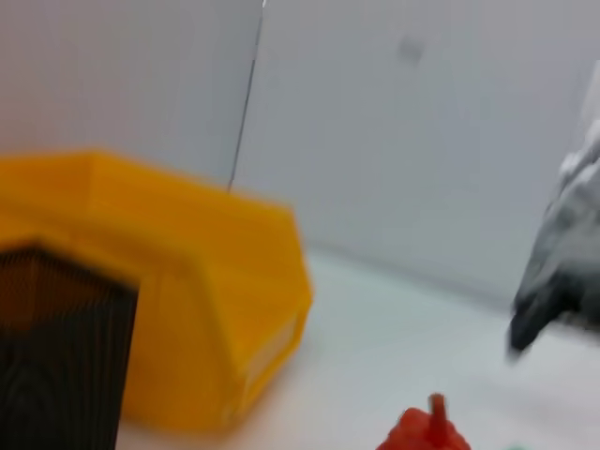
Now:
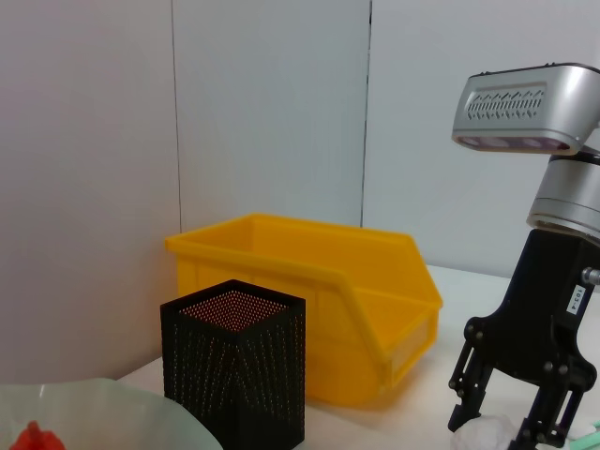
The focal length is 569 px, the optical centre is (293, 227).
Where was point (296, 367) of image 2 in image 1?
[112, 379]
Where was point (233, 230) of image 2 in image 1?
[61, 171]
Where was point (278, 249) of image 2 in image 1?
[121, 206]
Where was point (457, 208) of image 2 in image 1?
[337, 189]
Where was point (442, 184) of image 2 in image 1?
[325, 160]
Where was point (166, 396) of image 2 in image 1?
out of view
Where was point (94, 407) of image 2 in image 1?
out of view
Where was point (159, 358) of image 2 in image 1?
out of view
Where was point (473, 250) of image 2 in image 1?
[346, 238]
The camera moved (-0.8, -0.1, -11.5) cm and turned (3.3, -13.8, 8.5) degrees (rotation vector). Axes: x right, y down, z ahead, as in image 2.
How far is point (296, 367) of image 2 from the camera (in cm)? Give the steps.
Match in image 1: (112, 379)
Lens distortion: small
Without the rotation = (112, 379) rotated by (-3.3, 13.8, -8.5) degrees = (278, 422)
Parallax in y = 422 − 367 = 55 px
Pixels from centre = 422 − 227 = 195 px
Depth = (focal length × move down − pixels from centre × move ahead) ÷ parallax = (569 × (-0.1) − 195 × (-11.5)) ÷ 55 = (-56.9 − (-2242.5)) ÷ 55 = 2185.6 ÷ 55 = 39.7 cm
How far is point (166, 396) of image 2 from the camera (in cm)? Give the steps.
Match in image 1: out of view, so can't triangulate
Estimated depth ≈ 39.5 cm
